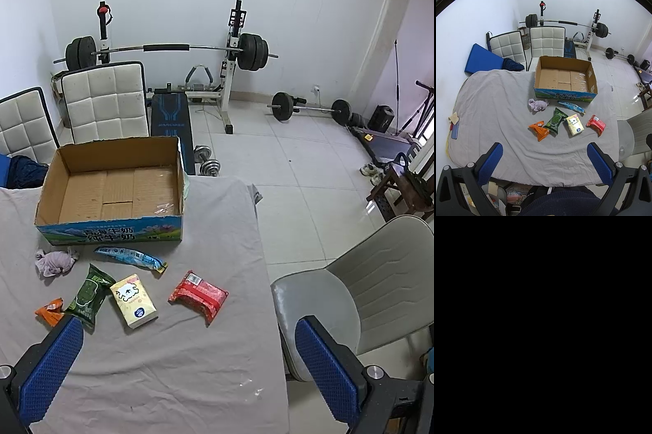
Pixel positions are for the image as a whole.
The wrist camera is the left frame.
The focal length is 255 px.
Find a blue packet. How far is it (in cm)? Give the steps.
Location: (130, 257)
Opposite edges: (97, 248), (166, 267)
Span in pixels = √((166 - 97)² + (267 - 248)²) = 72 px
Actual span ≈ 16.2 cm
Depth = focal length · actual span / span in pixels = 255 · 16.2 / 72 = 57.4 cm
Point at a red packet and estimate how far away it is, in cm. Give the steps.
Location: (197, 296)
Opposite edges: (177, 284), (220, 309)
Span in pixels = √((220 - 177)² + (309 - 284)²) = 50 px
Actual span ≈ 10.0 cm
Depth = focal length · actual span / span in pixels = 255 · 10.0 / 50 = 51.0 cm
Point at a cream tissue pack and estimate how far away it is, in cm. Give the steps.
Location: (134, 300)
Opposite edges: (122, 279), (144, 323)
Span in pixels = √((144 - 122)² + (323 - 279)²) = 49 px
Actual span ≈ 9.8 cm
Depth = focal length · actual span / span in pixels = 255 · 9.8 / 49 = 51.0 cm
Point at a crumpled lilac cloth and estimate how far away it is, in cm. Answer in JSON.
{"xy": [55, 262], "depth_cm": 50.9}
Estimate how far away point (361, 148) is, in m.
2.030
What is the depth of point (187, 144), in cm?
158.8
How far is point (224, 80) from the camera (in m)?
1.773
